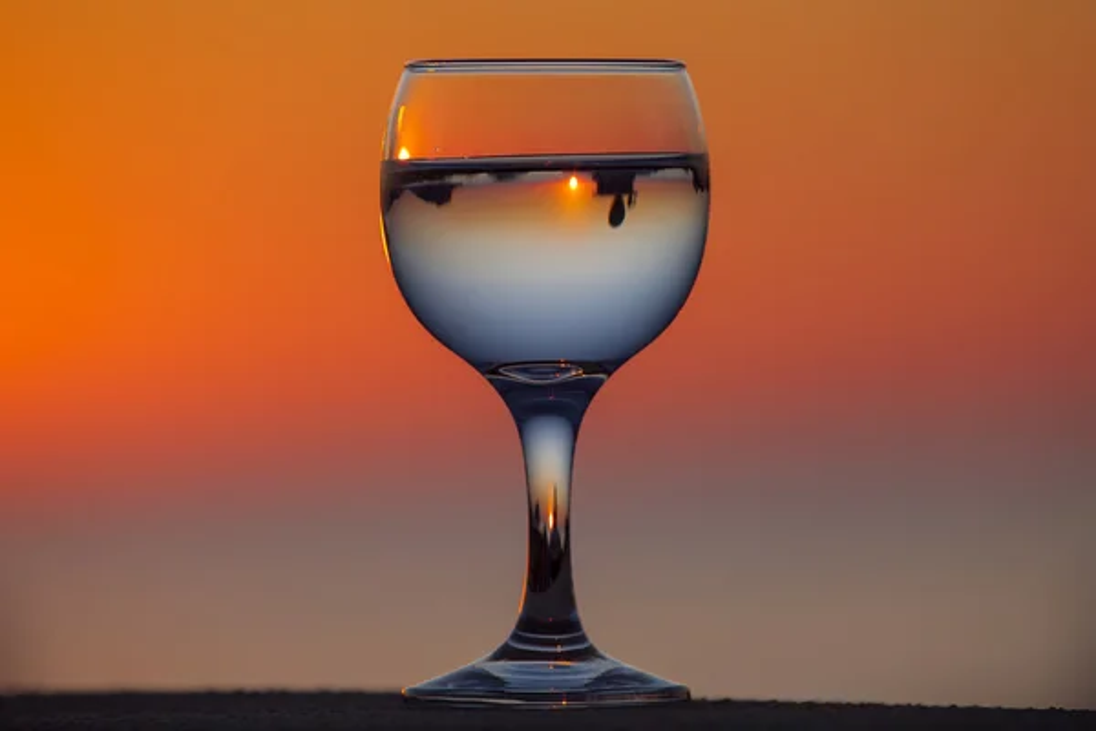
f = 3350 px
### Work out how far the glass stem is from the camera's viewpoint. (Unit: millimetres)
834

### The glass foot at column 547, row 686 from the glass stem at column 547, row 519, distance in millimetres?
45

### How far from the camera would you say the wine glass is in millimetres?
808

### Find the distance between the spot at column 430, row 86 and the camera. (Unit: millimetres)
829

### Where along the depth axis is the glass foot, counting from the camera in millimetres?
812

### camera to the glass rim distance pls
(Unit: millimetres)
822

